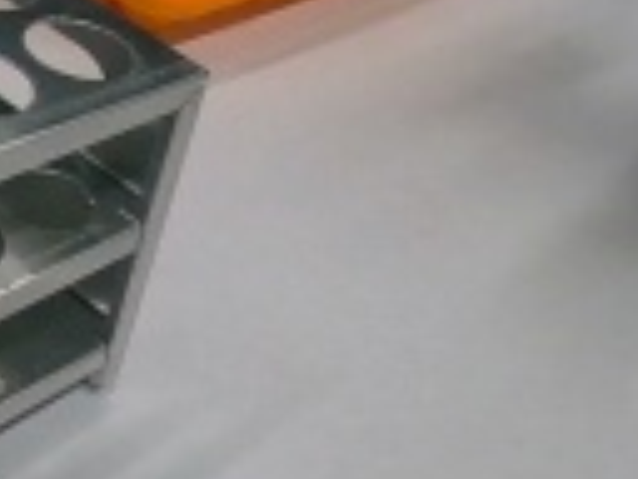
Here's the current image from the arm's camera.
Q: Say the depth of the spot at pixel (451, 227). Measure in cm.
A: 32.0 cm
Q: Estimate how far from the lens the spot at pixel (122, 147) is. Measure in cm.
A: 19.6 cm
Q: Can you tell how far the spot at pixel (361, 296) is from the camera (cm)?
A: 27.9 cm
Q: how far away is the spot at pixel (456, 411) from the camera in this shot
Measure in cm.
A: 25.7 cm
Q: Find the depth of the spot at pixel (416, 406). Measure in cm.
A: 25.3 cm
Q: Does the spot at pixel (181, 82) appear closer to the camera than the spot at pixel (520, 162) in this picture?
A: yes
